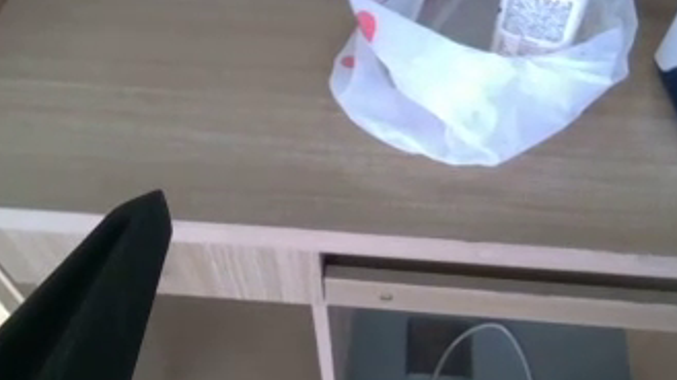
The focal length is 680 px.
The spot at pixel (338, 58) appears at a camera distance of 558mm.
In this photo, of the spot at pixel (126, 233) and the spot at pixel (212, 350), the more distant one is the spot at pixel (212, 350).
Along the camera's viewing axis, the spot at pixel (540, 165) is 529mm out.
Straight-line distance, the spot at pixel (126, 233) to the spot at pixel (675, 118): 547mm.
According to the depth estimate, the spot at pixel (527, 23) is 499mm from the camera.
